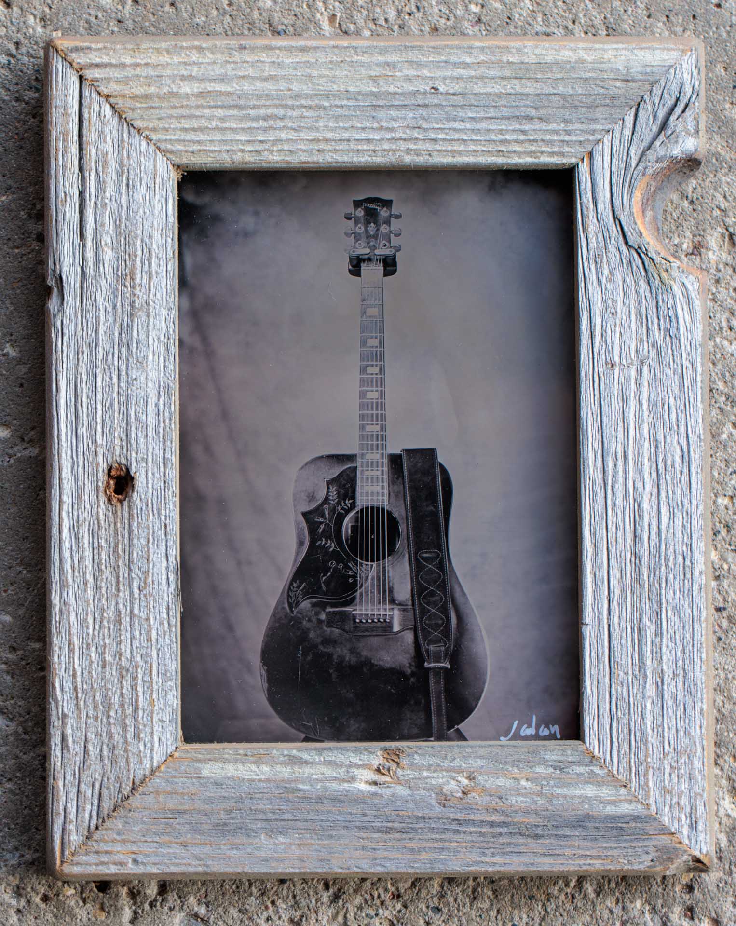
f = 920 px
Does the gap between the lens and the weathered gray wood frame at (137, 426) exceed 21 cm? Answer yes or no.
Answer: Yes.
Judging from the image, how far is the spot at (388, 660) from the weathered gray wood frame at (137, 426)? I need it in centimetres. Leave out the unit.
Answer: 10.4
what is distance of the tintype photograph to the camera
I need it in centimetres. Leave out the unit.
Answer: 28.0
Can you estimate how far the tintype photograph at (378, 457) is from the spot at (541, 754)? I need it in centimetres. Leave out the unit.
Answer: 10.1
